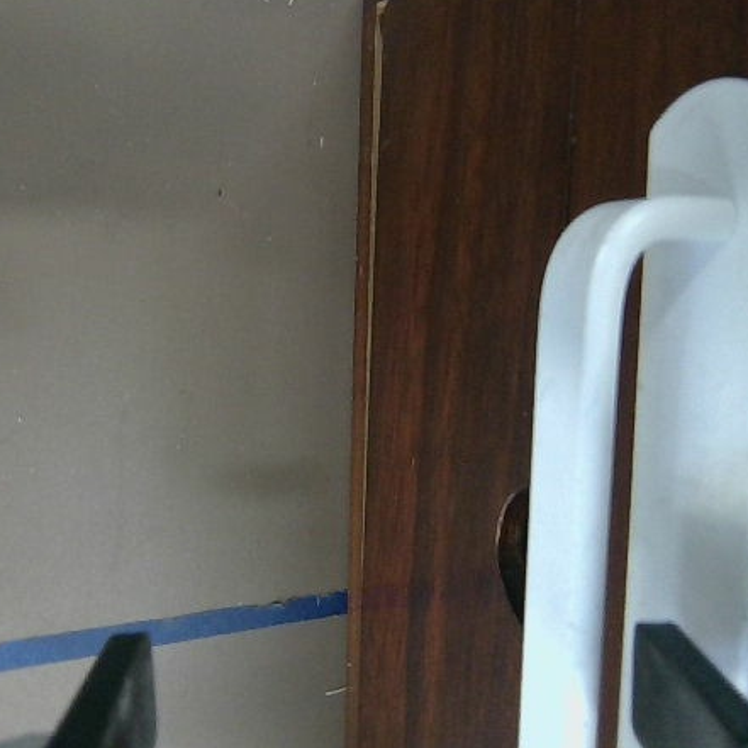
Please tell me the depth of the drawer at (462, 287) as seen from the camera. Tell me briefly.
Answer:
Close to 22.5 cm.
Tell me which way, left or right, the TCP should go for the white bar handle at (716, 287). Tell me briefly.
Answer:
Looks like right.
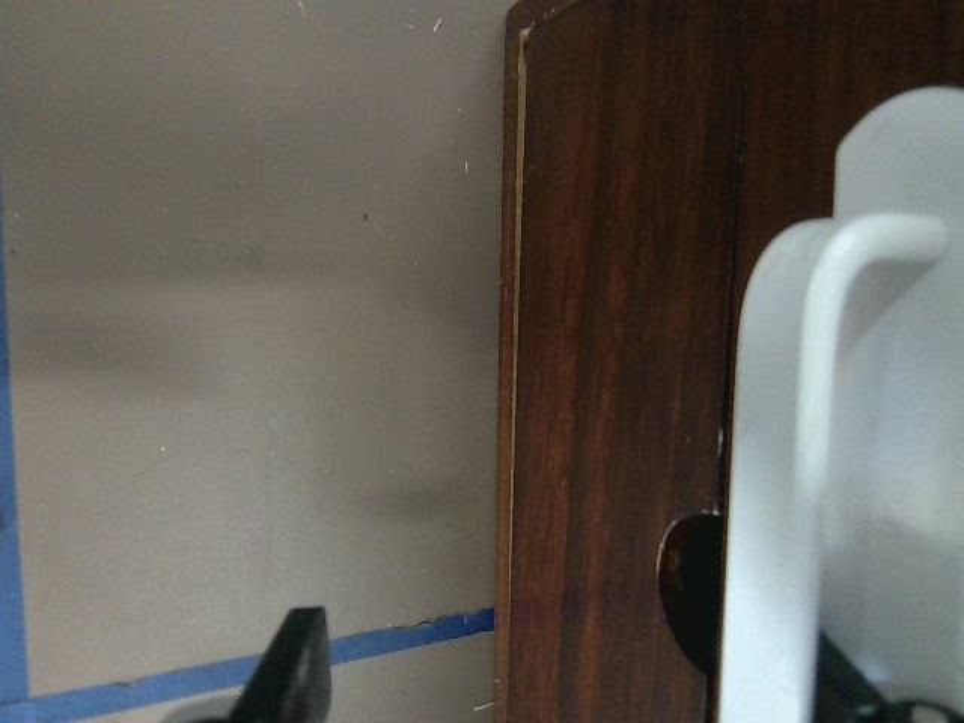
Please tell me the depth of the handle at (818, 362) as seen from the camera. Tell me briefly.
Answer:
Close to 10.2 cm.
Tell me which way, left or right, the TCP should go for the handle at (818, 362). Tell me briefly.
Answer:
Looks like right.
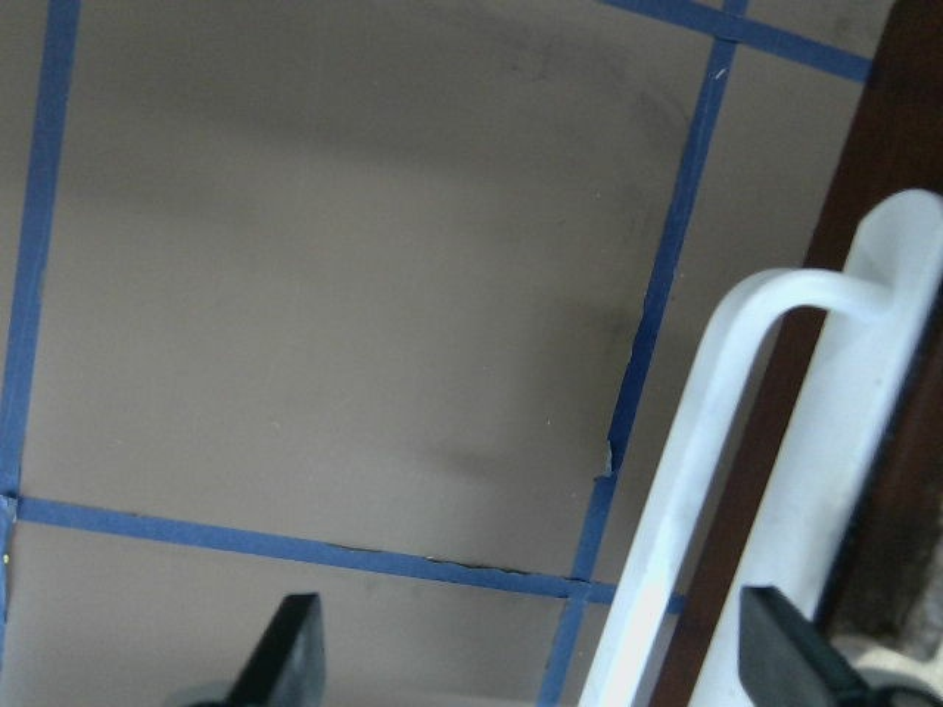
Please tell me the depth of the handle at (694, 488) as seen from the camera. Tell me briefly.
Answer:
Close to 14.4 cm.
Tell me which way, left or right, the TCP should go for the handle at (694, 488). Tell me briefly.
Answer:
Looks like right.
